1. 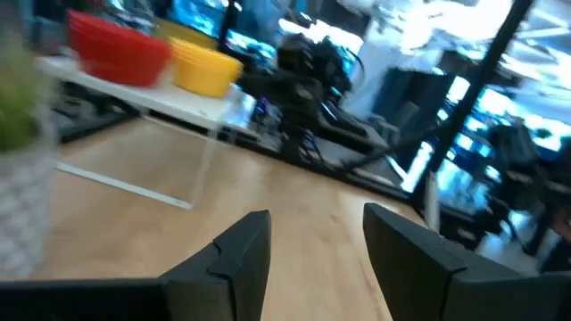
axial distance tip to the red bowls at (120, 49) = 26 cm
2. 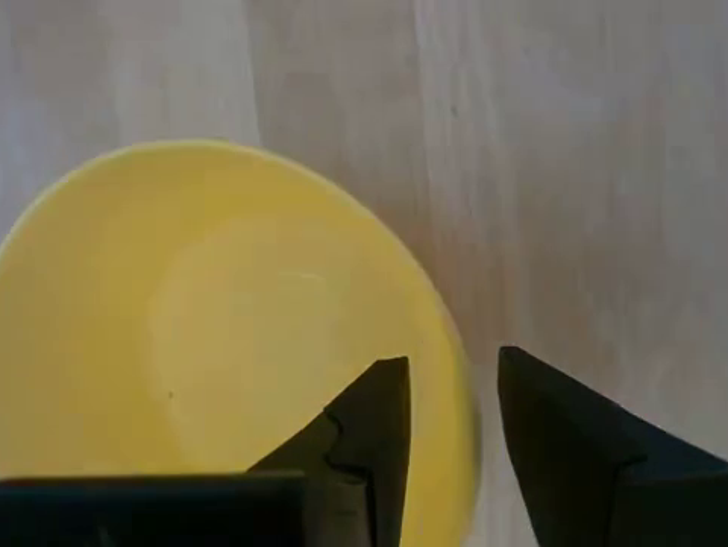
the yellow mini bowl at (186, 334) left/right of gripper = left
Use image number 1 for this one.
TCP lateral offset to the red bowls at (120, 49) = left: 20 cm
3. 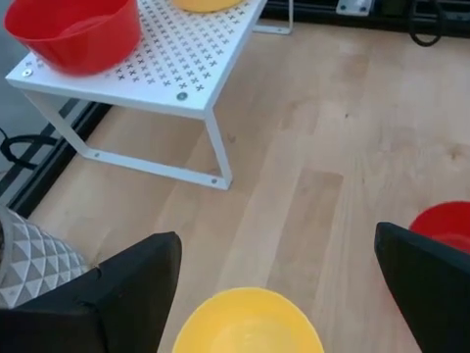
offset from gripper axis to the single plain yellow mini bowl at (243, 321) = left: 1 cm and down: 16 cm
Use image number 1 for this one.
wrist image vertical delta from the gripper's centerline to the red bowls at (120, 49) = up: 7 cm
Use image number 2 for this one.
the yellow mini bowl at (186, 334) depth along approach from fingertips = 3 cm
